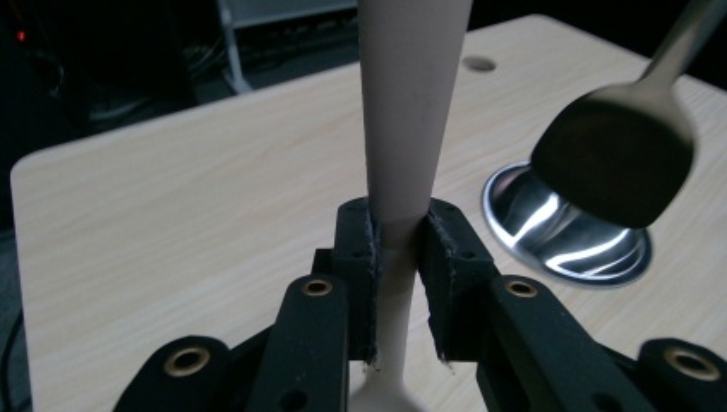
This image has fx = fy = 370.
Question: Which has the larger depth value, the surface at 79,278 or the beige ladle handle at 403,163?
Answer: the surface at 79,278

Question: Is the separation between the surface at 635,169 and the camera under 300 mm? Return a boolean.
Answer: true

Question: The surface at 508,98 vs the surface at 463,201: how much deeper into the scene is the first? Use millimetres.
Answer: about 131 mm

